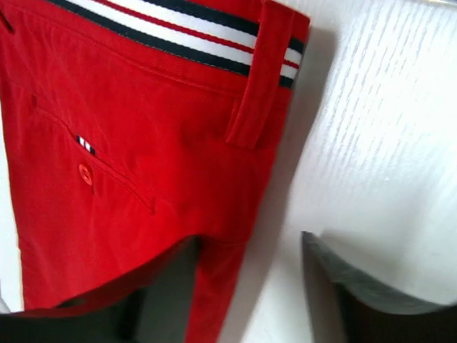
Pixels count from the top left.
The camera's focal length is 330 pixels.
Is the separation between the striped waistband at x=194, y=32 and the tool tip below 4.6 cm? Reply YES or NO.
NO

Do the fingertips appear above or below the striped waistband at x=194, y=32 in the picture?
below

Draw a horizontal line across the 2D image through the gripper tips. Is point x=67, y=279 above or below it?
below

